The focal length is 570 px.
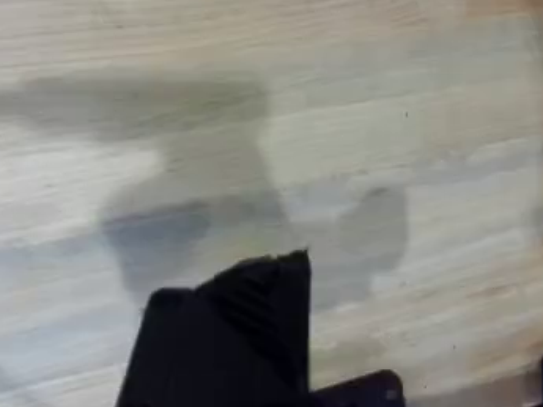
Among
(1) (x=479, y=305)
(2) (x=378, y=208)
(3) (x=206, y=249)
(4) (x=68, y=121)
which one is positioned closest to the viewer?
(4) (x=68, y=121)

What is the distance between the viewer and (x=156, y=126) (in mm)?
361

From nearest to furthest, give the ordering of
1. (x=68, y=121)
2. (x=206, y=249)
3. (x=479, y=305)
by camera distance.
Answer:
(x=68, y=121), (x=206, y=249), (x=479, y=305)

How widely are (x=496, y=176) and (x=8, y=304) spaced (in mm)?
343

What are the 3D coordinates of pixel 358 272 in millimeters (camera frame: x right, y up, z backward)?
(62, -49, -404)

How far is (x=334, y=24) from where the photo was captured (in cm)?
38.0

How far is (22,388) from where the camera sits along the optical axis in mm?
359

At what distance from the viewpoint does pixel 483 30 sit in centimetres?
40.6

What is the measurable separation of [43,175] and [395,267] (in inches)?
9.51

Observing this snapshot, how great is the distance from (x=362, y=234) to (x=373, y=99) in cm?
9.4

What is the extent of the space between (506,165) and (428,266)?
96mm

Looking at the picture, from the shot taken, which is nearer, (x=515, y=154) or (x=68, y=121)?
(x=68, y=121)

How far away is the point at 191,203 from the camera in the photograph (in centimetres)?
37.1

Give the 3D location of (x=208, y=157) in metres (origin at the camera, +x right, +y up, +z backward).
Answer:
(-0.040, 0.029, -0.370)

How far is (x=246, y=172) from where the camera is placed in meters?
0.377

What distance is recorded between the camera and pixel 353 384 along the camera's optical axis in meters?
0.409

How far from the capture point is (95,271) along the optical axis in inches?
14.23

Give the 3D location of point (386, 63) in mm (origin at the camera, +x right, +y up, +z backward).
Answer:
(79, 96, -392)

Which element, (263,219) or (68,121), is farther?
(263,219)

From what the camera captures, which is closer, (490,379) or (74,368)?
(74,368)

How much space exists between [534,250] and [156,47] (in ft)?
1.038

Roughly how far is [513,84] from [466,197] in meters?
0.091

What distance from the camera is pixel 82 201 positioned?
35.5 centimetres
